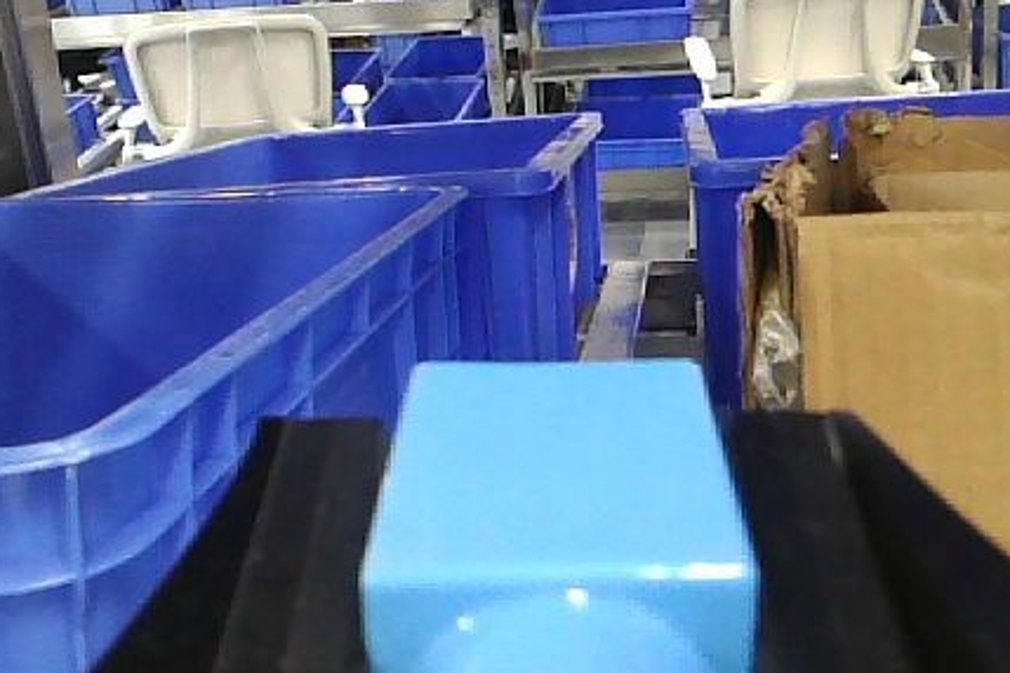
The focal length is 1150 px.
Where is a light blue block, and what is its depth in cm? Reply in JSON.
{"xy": [559, 572], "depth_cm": 8.5}
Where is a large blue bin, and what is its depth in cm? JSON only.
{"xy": [50, 485], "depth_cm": 25.0}
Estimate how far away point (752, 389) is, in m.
0.373
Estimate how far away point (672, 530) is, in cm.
8.9
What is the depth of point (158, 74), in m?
2.190
